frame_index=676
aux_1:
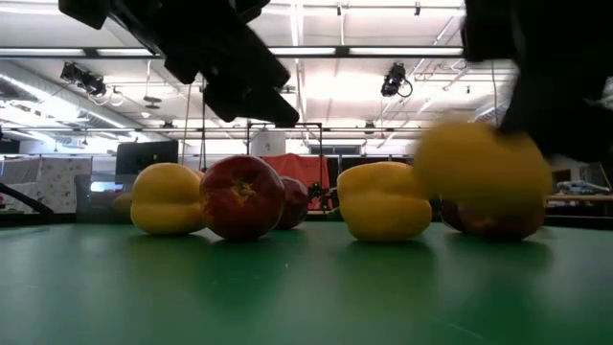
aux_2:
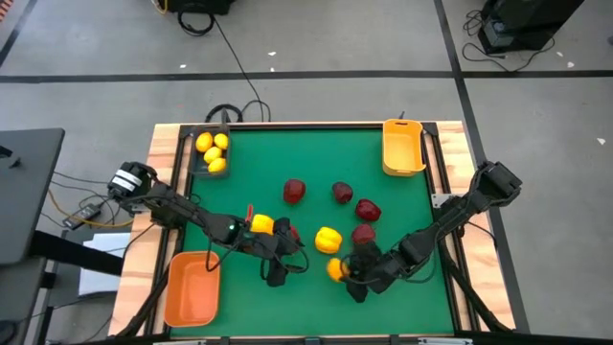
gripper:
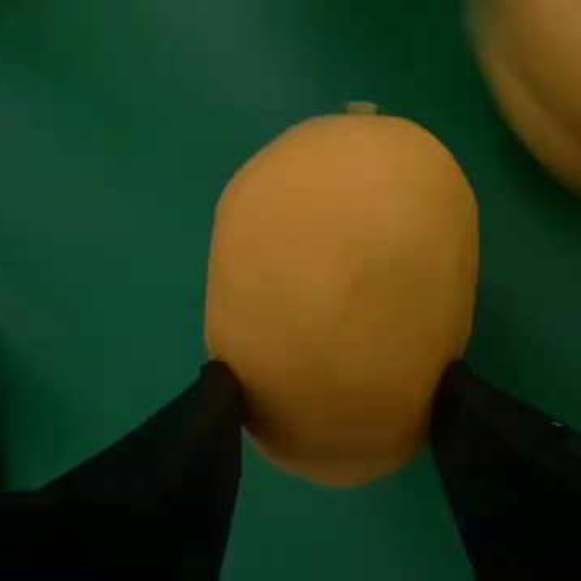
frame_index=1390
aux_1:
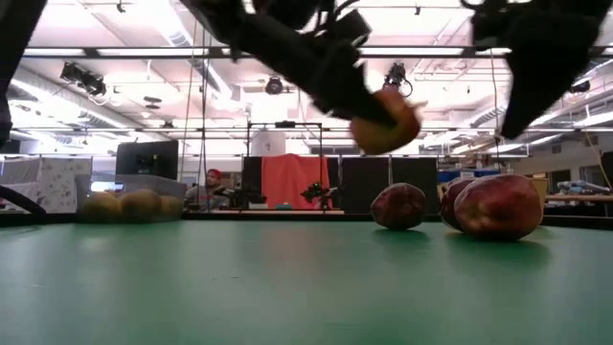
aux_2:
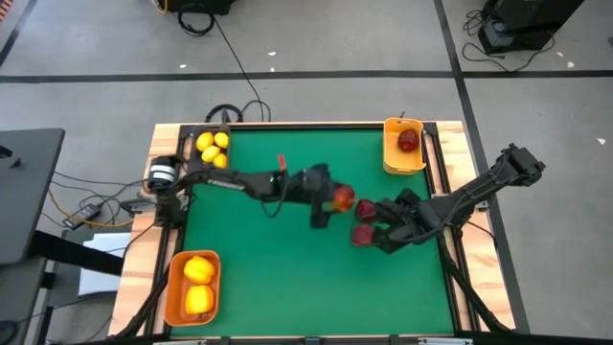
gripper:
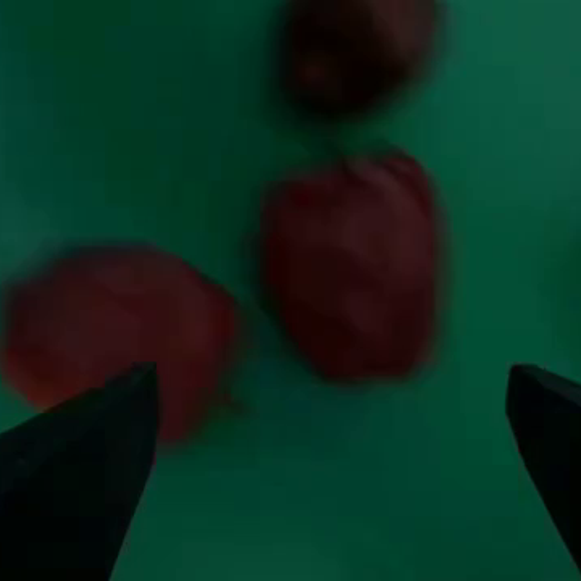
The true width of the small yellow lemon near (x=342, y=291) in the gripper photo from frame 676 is 0.053 meters.
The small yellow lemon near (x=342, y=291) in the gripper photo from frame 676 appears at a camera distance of 0.090 meters.
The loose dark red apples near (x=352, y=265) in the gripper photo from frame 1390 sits 0.170 meters from the camera.
